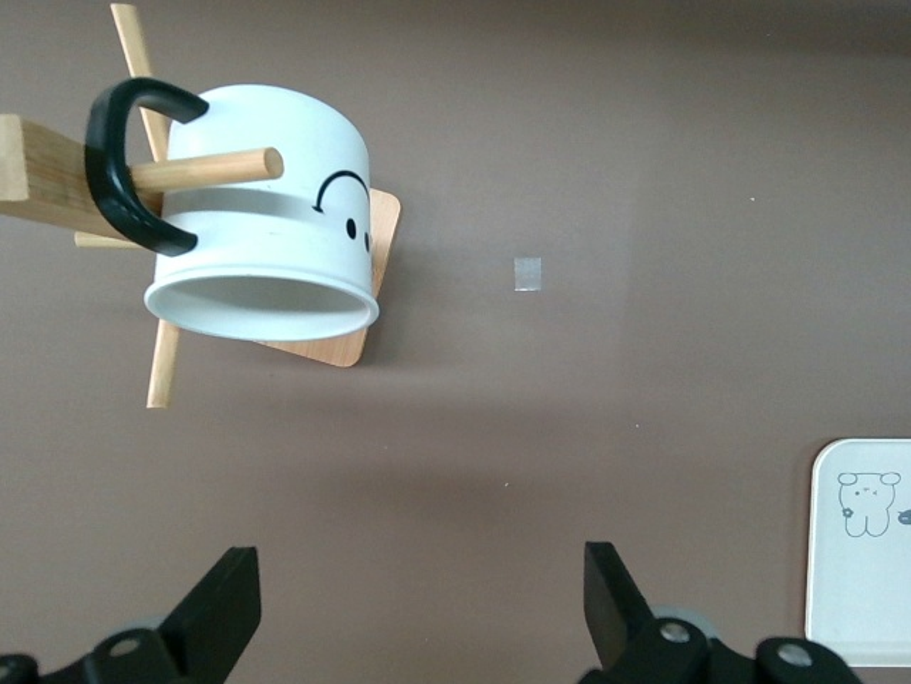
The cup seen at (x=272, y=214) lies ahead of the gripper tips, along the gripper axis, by 5.3 cm.
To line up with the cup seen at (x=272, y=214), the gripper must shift left.
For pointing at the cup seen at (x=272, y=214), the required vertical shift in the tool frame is up.
